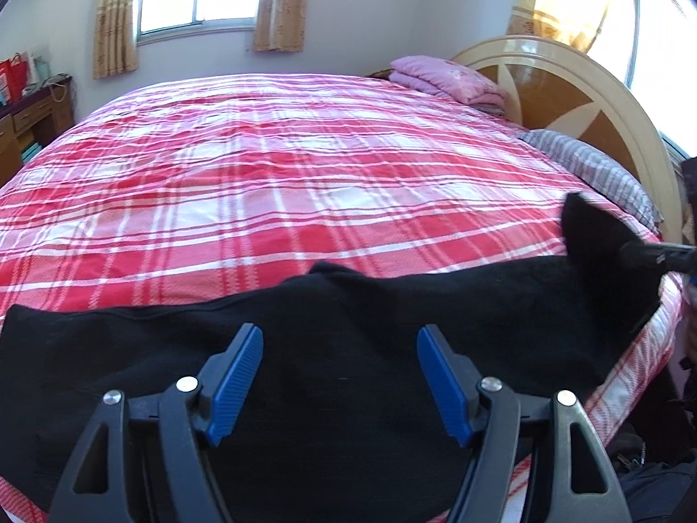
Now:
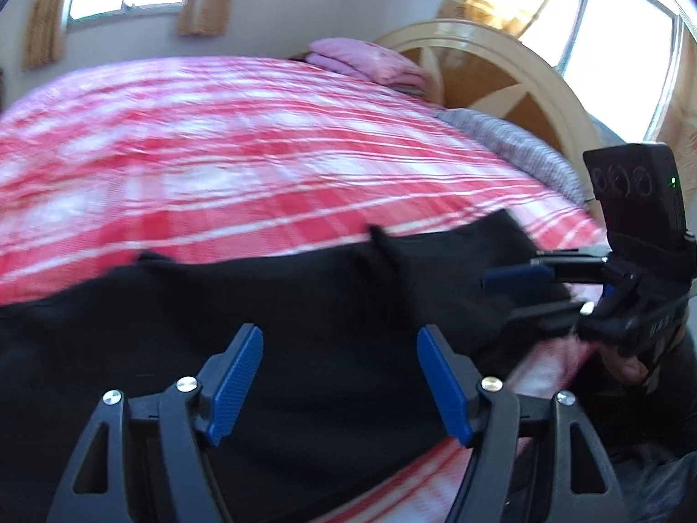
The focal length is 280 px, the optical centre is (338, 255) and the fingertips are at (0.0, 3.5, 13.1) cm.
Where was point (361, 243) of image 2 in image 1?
[501, 265]
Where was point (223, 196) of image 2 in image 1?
[370, 215]
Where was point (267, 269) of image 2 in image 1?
[439, 284]
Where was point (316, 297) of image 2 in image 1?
[477, 309]
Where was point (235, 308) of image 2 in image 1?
[417, 320]
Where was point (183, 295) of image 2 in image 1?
[375, 304]
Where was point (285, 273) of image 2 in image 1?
[456, 288]
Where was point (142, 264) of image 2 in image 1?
[327, 275]
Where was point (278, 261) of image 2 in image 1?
[444, 278]
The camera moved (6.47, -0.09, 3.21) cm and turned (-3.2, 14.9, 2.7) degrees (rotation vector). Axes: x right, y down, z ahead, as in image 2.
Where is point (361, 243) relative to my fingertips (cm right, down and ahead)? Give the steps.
Same point in image 1: (501, 265)
Lens distortion: too large to triangulate
Depth by eye ≈ 21.5 cm
Right of the camera = (x - centre x) × depth / focal length = (361 - 338) × 21.5 / 280 = 1.8 cm
Down from the camera = (y - centre y) × depth / focal length = (243 - 255) × 21.5 / 280 = -0.9 cm
Offset = (right, down, depth) - fingertips = (1.8, -0.9, 21.5) - (0.0, 3.5, 13.1) = (1.8, -4.4, 8.4) cm
Between the fingers? no
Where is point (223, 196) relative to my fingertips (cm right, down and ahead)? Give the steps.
Same point in image 1: (370, 215)
Lens distortion: too large to triangulate
Depth by eye ≈ 23.8 cm
Right of the camera ≈ -10.5 cm
Down from the camera ≈ -5.4 cm
Offset = (right, down, depth) - fingertips = (-10.5, -5.4, 23.8) - (0.0, 3.5, 13.1) = (-10.5, -8.9, 10.7) cm
Between the fingers? no
